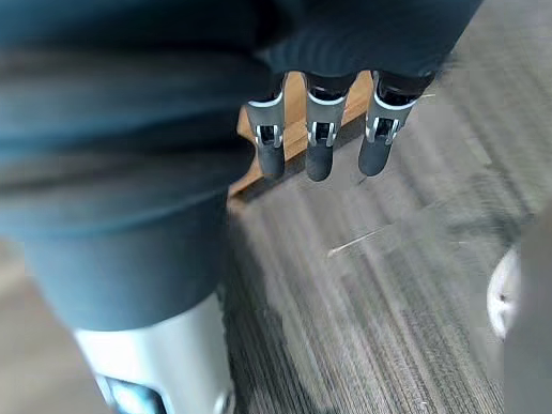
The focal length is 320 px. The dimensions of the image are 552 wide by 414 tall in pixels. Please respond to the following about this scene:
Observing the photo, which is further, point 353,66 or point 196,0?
point 353,66

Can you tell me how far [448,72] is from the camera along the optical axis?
60.4 cm

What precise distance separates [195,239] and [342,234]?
0.59 metres

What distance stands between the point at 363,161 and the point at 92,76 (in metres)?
0.15

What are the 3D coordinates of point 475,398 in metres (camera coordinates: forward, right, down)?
(0.470, 0.314, 0.301)

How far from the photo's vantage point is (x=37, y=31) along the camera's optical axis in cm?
4.3

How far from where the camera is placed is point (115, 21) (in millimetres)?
44

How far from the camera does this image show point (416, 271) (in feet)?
1.81

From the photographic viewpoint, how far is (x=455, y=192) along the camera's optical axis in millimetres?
553

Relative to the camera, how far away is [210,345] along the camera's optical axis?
72 mm

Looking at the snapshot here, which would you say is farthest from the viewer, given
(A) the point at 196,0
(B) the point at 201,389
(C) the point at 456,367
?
(C) the point at 456,367

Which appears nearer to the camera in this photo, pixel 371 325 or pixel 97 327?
pixel 97 327

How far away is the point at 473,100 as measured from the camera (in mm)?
575

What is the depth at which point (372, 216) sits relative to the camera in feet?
2.02

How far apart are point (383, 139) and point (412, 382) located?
1.706 ft

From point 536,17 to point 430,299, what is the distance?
1.679ft

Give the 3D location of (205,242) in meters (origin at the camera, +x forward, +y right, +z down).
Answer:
(0.066, -0.014, 0.007)

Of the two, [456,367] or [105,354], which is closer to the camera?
[105,354]

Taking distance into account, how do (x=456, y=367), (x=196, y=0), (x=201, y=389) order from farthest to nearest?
(x=456, y=367), (x=201, y=389), (x=196, y=0)

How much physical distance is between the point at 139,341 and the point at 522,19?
0.76 metres

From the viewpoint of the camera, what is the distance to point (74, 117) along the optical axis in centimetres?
4.7

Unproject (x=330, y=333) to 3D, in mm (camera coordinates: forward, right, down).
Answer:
(594, 103, 241)

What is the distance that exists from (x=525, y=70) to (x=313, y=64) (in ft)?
2.14
